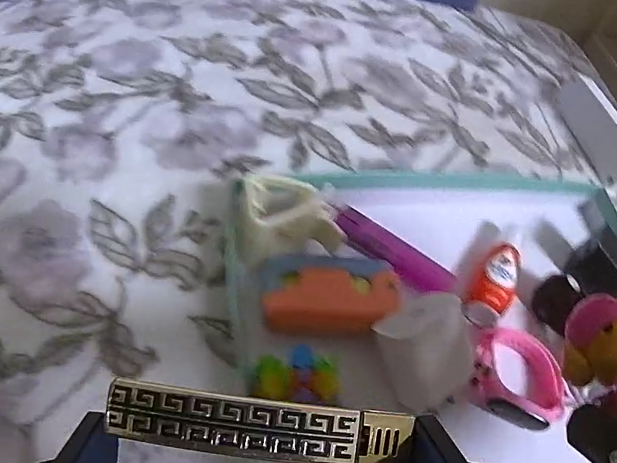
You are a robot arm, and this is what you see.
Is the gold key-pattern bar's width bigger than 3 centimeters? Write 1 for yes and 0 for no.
0
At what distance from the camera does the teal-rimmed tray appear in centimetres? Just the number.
25.1
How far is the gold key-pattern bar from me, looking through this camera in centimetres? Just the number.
10.3
